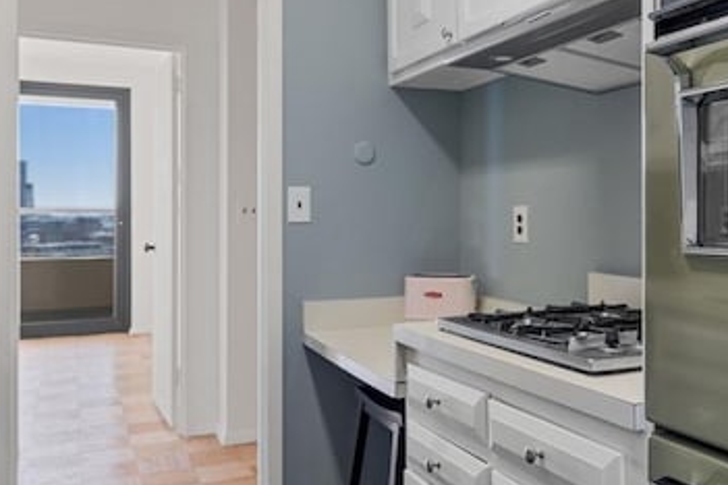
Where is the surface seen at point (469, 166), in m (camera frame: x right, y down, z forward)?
(0.38, -0.27, 2.73)

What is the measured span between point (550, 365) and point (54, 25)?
338cm

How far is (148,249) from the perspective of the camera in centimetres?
696

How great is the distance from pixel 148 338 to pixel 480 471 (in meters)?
5.89

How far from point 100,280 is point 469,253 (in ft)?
17.5

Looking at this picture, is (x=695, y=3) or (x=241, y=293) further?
(x=241, y=293)

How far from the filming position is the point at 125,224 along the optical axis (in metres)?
7.16

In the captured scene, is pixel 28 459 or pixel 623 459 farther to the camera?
pixel 28 459

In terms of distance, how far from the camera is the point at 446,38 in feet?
7.06

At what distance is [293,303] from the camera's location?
8.48 ft

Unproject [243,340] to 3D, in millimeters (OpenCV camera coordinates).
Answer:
(-572, 475, 3813)

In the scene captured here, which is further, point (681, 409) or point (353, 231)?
point (353, 231)

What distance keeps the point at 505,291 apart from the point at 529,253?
0.61ft

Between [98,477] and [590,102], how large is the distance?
2612 millimetres

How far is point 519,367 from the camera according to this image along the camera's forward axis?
1.36 m

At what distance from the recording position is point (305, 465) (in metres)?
2.62

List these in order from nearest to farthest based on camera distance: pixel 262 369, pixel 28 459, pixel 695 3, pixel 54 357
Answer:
1. pixel 695 3
2. pixel 262 369
3. pixel 28 459
4. pixel 54 357

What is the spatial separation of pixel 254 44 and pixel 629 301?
2435 mm

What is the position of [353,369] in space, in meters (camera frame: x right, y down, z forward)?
(-0.02, 0.34, 2.09)

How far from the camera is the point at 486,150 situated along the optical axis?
263 cm

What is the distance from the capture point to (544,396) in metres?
1.29

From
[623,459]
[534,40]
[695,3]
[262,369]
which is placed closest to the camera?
[695,3]

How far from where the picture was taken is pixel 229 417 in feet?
12.6
